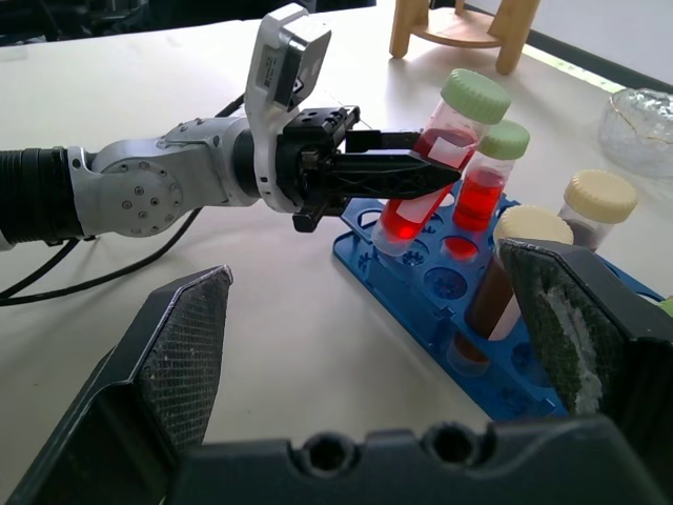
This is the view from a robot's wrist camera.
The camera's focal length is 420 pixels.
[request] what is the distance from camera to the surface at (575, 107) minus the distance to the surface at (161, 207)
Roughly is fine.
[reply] It's 35 centimeters farther away.
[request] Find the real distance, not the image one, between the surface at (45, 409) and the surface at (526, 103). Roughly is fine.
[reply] Best guess: 64 centimeters.
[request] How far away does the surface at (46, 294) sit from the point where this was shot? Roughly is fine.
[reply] Close to 27 centimeters.
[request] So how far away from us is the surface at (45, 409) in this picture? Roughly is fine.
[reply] 23 centimeters or so.
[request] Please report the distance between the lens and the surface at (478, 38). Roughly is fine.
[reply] The depth is 61 centimeters.
